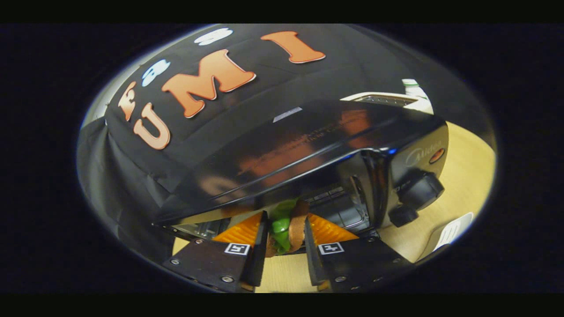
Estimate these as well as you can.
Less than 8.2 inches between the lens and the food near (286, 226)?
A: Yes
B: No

A

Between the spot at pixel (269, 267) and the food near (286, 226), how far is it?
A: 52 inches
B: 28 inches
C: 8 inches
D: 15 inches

C

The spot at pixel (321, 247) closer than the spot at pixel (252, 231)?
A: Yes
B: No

A

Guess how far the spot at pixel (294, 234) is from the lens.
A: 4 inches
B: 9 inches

A

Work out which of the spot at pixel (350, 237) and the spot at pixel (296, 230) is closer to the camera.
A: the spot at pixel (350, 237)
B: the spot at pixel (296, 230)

A

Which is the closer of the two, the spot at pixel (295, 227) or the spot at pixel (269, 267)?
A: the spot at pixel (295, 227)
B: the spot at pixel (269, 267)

A

